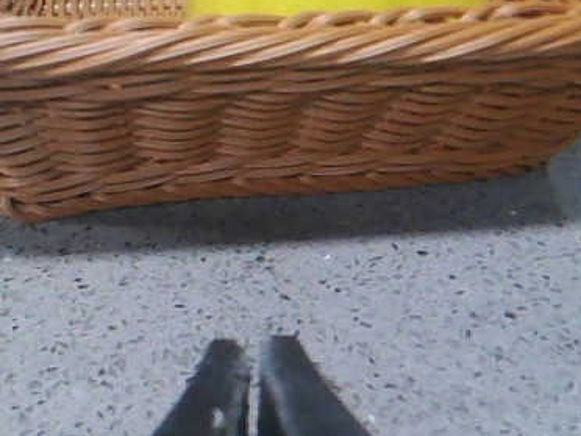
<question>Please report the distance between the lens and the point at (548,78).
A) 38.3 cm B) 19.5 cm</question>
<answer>B)</answer>
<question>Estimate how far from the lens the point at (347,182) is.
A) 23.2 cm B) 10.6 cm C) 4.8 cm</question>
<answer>A)</answer>
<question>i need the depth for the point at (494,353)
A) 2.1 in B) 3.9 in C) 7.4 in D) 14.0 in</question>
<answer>C)</answer>
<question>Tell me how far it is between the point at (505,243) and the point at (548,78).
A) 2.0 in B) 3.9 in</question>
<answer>A)</answer>
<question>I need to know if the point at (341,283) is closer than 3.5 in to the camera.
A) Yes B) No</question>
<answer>B)</answer>
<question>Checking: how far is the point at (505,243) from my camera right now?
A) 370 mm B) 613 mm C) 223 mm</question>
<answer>C)</answer>
